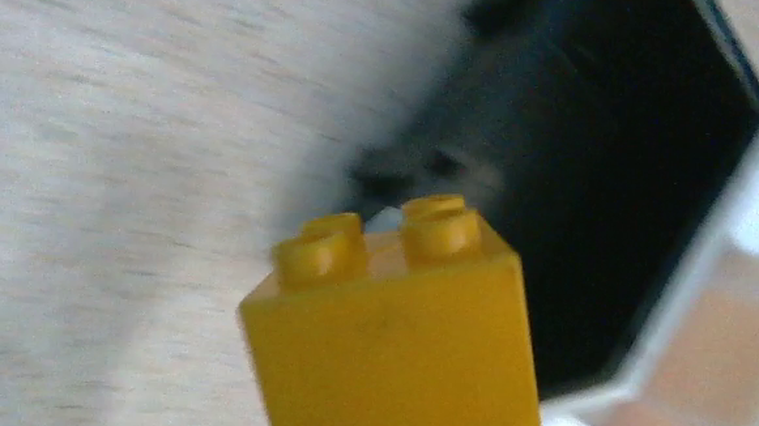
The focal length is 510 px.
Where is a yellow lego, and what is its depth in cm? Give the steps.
Location: (389, 345)
Edges: (265, 405), (532, 364)
Size in pixels = √((532 - 265)² + (405 - 364)²) = 270 px
Actual size ≈ 3.2 cm
Depth = focal length × actual size / size in pixels = 510 × 3.2 / 270 = 6.0 cm
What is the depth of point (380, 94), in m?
0.220
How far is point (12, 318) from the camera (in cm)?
17.5
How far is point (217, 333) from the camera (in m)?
0.207
